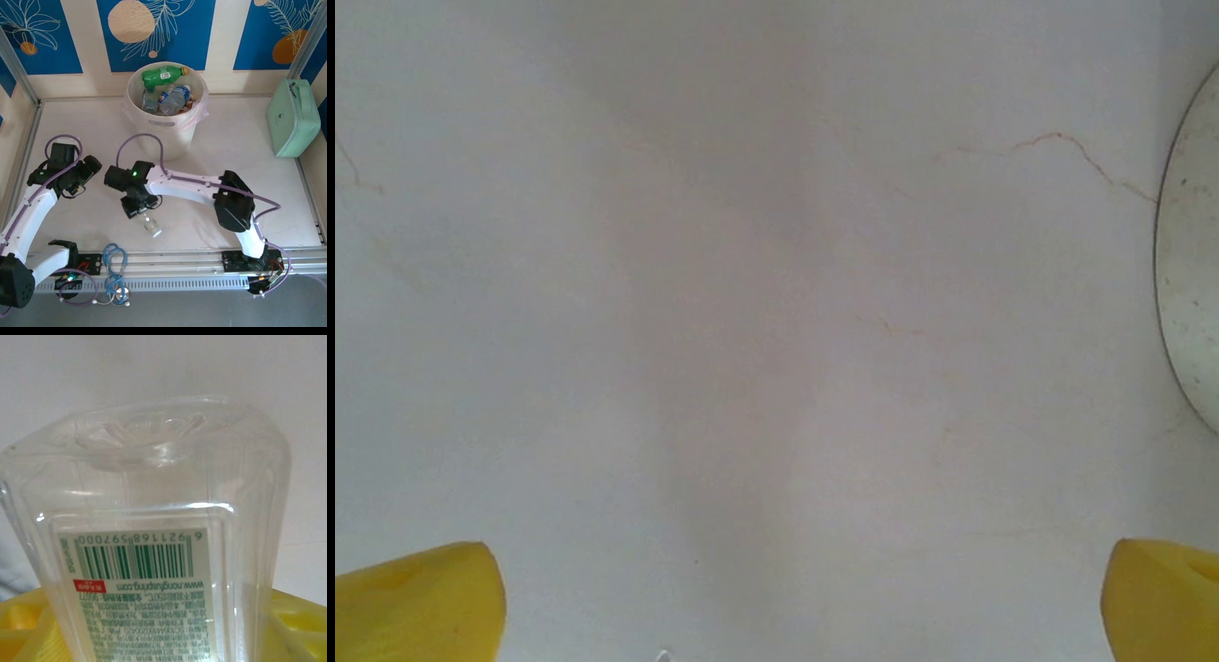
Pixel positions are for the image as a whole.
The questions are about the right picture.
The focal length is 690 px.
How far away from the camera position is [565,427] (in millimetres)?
204

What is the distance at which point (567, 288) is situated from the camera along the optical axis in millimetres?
201

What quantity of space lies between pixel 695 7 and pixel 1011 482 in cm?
21.5

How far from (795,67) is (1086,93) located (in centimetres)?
13.5

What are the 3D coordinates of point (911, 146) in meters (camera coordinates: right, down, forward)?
(0.048, -0.066, 0.246)

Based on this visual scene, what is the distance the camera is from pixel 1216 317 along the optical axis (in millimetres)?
275

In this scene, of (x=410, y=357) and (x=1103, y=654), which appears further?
(x=1103, y=654)

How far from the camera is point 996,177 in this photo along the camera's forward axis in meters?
0.264

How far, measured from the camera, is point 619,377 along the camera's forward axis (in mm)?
210

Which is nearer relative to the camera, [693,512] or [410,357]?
[410,357]

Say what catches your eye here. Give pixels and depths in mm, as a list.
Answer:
- white table (755, 253): 224 mm

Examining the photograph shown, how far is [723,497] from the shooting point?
22.9cm

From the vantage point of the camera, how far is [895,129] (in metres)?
0.242

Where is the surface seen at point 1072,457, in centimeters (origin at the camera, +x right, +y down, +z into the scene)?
(12.8, 5.5, 29.7)

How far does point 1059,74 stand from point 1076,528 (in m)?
0.194

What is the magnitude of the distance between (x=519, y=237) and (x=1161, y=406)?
289mm

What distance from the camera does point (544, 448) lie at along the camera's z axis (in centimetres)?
20.3

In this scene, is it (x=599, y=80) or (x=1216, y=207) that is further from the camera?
(x=1216, y=207)
